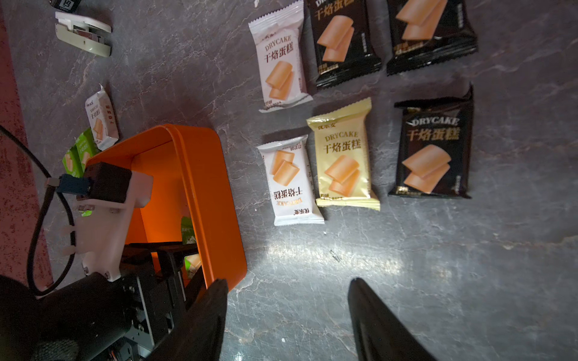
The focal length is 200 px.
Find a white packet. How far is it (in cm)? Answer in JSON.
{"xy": [286, 159], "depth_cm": 19.8}
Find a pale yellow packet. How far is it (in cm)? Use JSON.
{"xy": [342, 149], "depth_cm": 17.5}
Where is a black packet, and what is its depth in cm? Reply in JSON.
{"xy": [436, 121], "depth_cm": 14.2}
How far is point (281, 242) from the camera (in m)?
0.229
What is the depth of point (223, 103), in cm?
23.9
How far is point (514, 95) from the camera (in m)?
0.138
